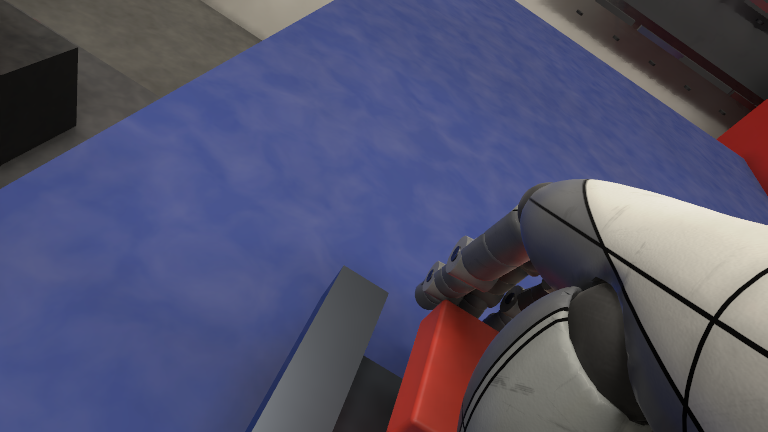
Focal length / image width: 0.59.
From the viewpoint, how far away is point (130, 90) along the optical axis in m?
1.492

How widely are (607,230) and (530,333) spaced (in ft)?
0.083

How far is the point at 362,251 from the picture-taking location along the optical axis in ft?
1.229

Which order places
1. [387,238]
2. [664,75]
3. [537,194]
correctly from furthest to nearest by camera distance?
[664,75] → [387,238] → [537,194]

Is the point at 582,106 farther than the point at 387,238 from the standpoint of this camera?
Yes

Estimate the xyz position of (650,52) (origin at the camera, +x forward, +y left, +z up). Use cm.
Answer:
(168.9, -98.5, 60.4)

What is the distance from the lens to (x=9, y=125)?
3.525 ft

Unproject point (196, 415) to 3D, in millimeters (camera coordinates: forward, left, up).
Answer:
(243, 100, -106)

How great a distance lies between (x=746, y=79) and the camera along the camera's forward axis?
4.876 feet

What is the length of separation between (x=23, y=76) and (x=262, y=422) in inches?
47.51

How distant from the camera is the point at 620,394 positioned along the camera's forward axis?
0.075m

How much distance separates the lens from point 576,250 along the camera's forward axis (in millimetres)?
94

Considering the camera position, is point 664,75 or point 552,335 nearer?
point 552,335

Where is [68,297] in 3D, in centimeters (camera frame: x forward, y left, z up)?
(25.1, 17.3, -4.5)

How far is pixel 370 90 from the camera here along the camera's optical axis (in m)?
0.550

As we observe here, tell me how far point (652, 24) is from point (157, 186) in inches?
72.88

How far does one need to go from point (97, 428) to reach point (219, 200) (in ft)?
0.546

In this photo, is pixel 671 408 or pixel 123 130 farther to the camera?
pixel 123 130

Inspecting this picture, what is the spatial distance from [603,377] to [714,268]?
0.081ft

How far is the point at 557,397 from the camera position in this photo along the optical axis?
0.256 feet

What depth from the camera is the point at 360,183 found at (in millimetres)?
429

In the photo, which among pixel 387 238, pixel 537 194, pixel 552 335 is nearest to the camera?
pixel 552 335

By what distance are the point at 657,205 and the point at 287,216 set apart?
0.303m
